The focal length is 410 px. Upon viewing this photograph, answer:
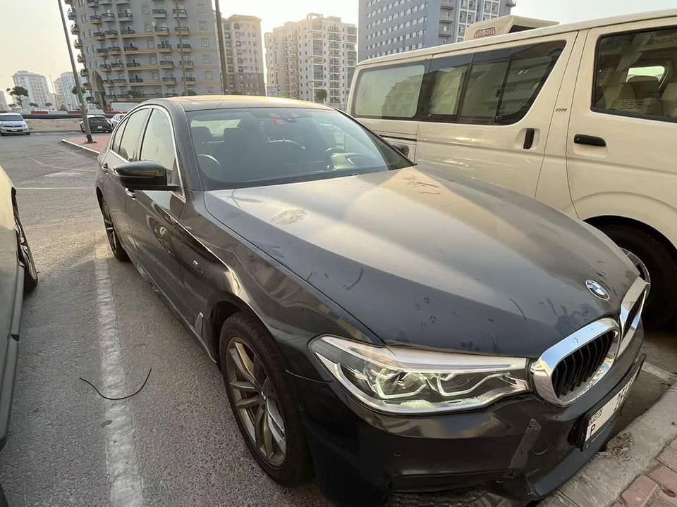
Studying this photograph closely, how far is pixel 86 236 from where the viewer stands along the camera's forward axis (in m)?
5.19

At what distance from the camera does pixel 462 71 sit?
3.93 m

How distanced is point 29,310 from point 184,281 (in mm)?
2062

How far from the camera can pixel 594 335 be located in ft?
4.30

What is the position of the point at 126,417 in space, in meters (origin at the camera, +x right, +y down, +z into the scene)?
(-1.14, 0.88, 2.21)

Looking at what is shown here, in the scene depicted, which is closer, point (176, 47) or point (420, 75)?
point (420, 75)

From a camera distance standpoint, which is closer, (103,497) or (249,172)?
(103,497)

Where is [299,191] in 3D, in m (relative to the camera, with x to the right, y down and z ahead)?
(-0.20, -0.33, 2.15)

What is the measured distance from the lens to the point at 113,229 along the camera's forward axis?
4.04 m

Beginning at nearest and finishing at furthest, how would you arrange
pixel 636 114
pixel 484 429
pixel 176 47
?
1. pixel 484 429
2. pixel 636 114
3. pixel 176 47

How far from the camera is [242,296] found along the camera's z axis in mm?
1622

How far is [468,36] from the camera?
456 cm

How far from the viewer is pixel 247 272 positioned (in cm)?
162

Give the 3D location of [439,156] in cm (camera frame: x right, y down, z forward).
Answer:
(102, -98, 415)

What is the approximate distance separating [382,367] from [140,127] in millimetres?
2892

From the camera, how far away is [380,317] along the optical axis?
4.08ft

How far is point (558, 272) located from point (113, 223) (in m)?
3.86

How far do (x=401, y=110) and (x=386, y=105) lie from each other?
12.9 inches

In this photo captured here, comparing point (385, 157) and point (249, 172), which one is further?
point (385, 157)

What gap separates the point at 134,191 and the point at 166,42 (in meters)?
91.5

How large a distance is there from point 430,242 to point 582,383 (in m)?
0.70

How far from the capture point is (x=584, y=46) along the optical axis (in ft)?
9.93

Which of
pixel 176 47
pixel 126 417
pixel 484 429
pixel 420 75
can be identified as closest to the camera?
pixel 484 429
